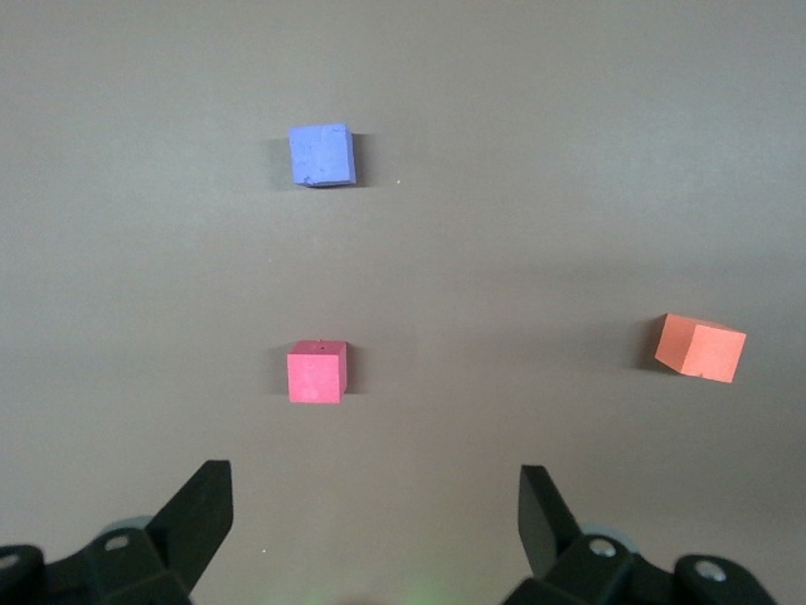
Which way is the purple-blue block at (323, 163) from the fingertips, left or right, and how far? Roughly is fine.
left by 8 cm
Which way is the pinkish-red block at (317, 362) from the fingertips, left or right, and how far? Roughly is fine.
left by 9 cm
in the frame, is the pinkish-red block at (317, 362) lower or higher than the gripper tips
higher
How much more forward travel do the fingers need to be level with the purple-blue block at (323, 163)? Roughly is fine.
about 37 cm
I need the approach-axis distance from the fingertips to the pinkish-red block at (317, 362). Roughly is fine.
about 39 cm
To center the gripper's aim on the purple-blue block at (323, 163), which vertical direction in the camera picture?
up
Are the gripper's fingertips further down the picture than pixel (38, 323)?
yes
